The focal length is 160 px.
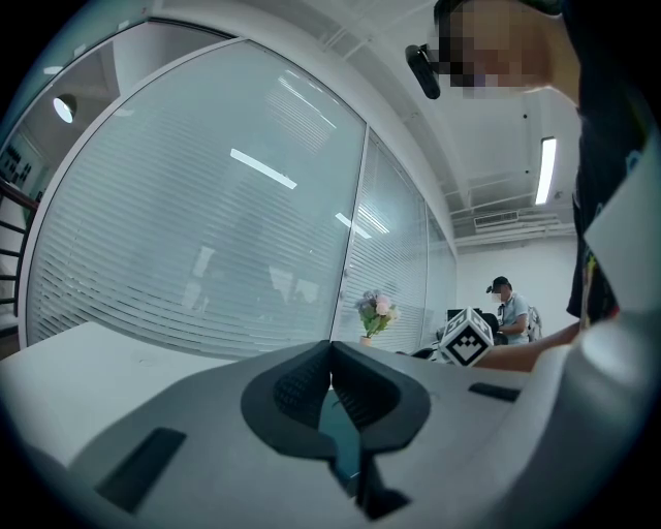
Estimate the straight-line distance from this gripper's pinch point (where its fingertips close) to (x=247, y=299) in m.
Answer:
0.409

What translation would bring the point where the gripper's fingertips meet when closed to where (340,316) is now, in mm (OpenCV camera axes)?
(33, 166, 518)

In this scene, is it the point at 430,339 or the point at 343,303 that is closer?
the point at 343,303

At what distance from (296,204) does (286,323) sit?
17.03 inches

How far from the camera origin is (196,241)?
0.345 metres

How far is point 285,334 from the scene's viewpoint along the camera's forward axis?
19.29 inches

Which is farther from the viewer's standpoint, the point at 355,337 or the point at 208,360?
the point at 355,337

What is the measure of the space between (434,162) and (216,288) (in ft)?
10.296

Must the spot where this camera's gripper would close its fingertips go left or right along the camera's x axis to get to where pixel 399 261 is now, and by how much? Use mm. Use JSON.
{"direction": "right", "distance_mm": 459}

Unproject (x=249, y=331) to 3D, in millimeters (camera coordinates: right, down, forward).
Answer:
(-244, 203, 418)

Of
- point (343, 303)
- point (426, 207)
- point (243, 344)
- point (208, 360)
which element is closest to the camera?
point (208, 360)

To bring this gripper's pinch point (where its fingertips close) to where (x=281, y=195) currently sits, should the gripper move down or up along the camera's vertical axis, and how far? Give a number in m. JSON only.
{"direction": "up", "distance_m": 0.298}

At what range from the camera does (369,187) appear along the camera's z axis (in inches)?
33.97

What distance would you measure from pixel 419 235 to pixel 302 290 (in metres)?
1.274

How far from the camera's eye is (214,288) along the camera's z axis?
0.369m

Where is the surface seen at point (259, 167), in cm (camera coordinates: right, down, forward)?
(-24.7, -33.7, 46.7)

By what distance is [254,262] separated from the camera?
1.473 ft

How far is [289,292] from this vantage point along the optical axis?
51.4 cm

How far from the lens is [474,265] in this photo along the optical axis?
7.933 feet

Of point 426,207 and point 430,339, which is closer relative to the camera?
point 430,339

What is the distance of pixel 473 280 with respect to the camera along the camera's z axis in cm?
236.5

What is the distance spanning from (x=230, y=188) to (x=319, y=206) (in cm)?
34.1

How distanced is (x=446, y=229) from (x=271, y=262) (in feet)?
9.263

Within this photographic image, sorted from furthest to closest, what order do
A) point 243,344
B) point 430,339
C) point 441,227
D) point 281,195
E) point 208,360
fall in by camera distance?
point 441,227, point 430,339, point 281,195, point 243,344, point 208,360

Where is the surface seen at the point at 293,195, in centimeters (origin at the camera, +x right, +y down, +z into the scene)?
(-13.8, -25.7, 55.0)

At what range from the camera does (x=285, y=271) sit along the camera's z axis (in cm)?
51.2

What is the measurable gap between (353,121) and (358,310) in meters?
1.236
